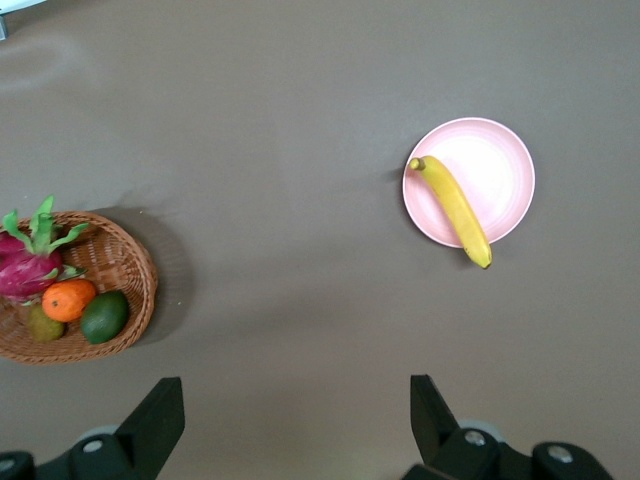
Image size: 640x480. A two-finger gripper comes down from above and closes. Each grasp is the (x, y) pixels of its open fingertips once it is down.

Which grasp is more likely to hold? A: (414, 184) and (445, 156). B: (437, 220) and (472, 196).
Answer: B

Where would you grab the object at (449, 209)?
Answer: [[438, 217], [469, 196]]

